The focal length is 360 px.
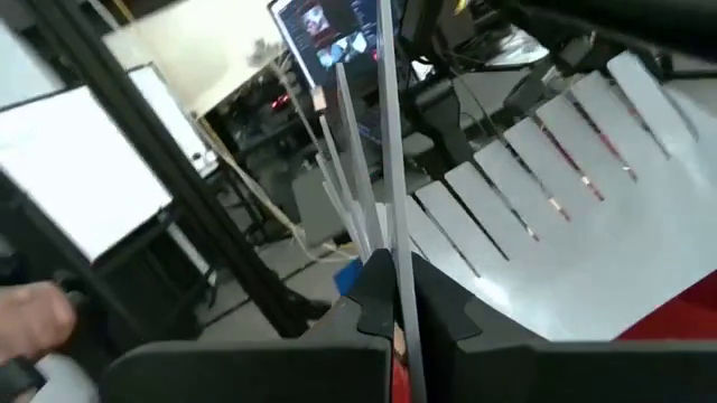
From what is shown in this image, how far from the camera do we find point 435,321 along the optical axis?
6.8 cm

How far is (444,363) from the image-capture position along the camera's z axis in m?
0.064

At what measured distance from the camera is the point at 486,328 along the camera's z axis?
6.1 cm

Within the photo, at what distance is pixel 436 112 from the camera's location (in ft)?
1.715

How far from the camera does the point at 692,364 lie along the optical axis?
3.5 centimetres

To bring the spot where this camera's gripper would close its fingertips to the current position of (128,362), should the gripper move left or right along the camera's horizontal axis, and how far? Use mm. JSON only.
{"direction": "left", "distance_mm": 34}

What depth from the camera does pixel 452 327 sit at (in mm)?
62

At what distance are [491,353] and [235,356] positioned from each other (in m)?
0.031

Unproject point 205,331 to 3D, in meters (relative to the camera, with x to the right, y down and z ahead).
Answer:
(-1.132, 0.912, 2.536)

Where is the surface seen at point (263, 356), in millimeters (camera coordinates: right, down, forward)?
(-10, 15, 34)

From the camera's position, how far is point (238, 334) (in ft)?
7.717

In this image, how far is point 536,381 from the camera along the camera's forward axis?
36mm

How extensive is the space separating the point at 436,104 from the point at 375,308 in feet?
1.606

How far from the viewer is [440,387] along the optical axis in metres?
0.066

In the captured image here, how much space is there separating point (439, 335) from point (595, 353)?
3.4 cm

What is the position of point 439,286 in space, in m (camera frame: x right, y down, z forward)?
(0.016, 0.018, 0.079)

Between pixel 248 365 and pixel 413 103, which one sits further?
pixel 413 103

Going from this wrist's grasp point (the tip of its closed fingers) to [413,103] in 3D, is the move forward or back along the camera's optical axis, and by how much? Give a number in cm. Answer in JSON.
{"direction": "forward", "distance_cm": 41.3}

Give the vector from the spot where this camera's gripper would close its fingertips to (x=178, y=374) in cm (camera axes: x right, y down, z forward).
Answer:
(-2.9, -0.2, -7.4)

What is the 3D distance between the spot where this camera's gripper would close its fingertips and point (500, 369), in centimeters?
6.6

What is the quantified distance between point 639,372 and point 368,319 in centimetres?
4.0

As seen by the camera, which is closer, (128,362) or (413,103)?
(128,362)

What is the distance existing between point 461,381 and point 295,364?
3.3cm

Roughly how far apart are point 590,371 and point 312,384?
27 millimetres

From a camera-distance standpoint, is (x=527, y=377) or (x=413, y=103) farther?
(x=413, y=103)
